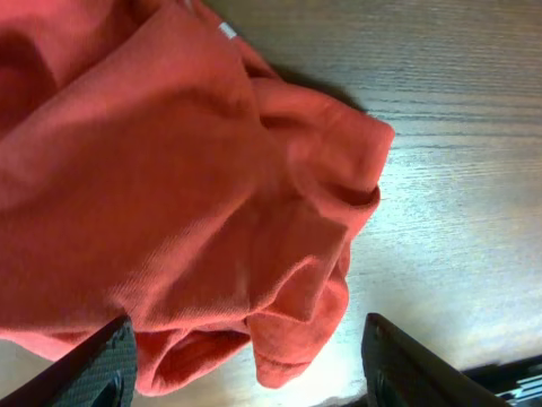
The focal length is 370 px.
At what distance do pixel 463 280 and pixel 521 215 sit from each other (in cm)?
7.6

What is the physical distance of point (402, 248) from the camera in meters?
0.296

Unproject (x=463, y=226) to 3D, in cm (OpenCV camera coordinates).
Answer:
(15.6, 1.9, 30.6)

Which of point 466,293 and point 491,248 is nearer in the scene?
point 491,248

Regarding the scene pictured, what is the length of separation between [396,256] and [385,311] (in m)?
0.067

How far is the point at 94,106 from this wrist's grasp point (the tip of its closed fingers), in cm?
9.9

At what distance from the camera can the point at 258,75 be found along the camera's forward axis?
17.9 cm

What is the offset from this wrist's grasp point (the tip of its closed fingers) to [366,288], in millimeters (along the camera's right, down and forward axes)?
(85, 37, 215)

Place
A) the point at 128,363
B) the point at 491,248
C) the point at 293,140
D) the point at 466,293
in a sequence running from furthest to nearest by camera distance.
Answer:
the point at 466,293 → the point at 491,248 → the point at 293,140 → the point at 128,363

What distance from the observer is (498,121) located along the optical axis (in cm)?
25.7

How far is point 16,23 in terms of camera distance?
5.01 inches

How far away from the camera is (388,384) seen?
0.080 m

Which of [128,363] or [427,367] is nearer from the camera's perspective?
[427,367]

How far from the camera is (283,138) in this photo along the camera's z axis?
18.2cm

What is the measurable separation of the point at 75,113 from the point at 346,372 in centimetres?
35.1

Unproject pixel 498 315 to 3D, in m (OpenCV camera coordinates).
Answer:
(0.246, 0.122, 0.407)

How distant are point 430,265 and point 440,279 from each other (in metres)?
0.028

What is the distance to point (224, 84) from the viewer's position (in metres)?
0.152

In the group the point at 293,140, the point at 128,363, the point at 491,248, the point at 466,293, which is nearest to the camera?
the point at 128,363

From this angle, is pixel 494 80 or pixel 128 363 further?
pixel 494 80

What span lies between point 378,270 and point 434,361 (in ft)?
0.790

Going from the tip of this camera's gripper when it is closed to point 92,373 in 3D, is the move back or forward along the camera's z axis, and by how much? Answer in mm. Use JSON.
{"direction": "back", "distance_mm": 27}

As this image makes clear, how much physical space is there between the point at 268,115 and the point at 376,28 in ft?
0.253

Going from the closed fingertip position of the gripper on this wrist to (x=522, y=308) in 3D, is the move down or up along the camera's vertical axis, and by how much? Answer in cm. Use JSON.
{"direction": "down", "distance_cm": 8.1}

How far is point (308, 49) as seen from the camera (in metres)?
0.190

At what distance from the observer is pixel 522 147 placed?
27.7 centimetres

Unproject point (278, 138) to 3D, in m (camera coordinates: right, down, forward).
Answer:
(0.003, -0.032, 0.180)
